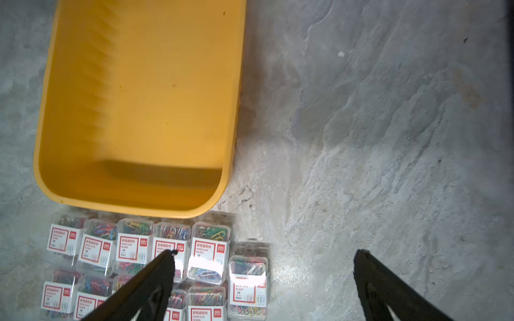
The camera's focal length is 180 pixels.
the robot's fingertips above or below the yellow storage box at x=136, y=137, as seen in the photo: Below.
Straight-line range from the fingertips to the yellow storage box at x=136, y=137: 29 centimetres.
